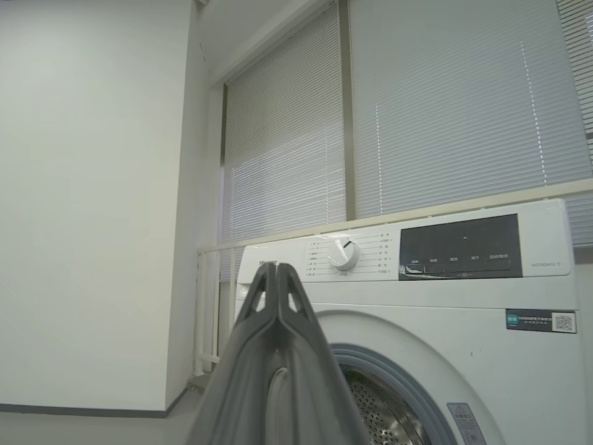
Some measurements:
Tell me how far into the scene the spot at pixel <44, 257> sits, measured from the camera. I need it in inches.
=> 58.0 inches.
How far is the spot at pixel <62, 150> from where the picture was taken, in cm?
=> Looks like 153.5 centimetres.
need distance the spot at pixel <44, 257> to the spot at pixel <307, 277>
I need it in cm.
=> Approximately 162.8 centimetres.
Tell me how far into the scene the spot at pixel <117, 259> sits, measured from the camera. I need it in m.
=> Somewhere near 1.578 metres.
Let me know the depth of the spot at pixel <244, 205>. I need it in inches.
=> Estimated at 79.1 inches.
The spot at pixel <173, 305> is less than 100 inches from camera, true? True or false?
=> true
